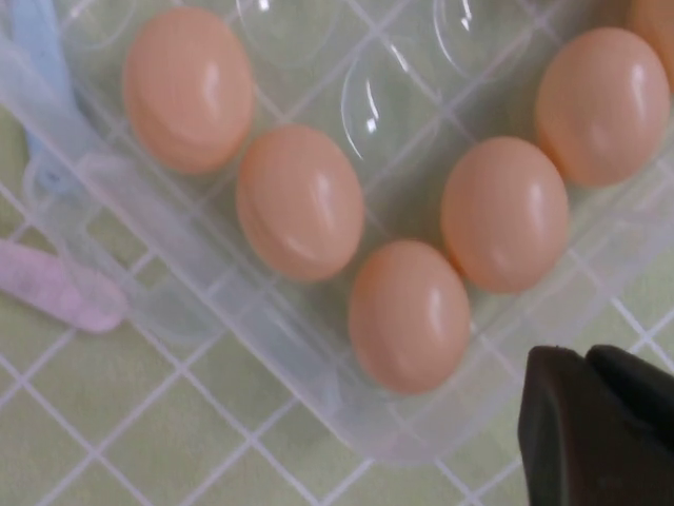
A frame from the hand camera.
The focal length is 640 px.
Is the width of the corner egg at (409, 315) over 7 cm?
1: Yes 2: No

2

What is the camera-frame offset (left/right, up/down, forward/back) of the corner egg at (409, 315) relative to the pink knife at (62, 290)?
1: right 14.0 cm / down 0.6 cm / back 5.0 cm 2: left 14.0 cm / down 0.6 cm / back 5.0 cm

1

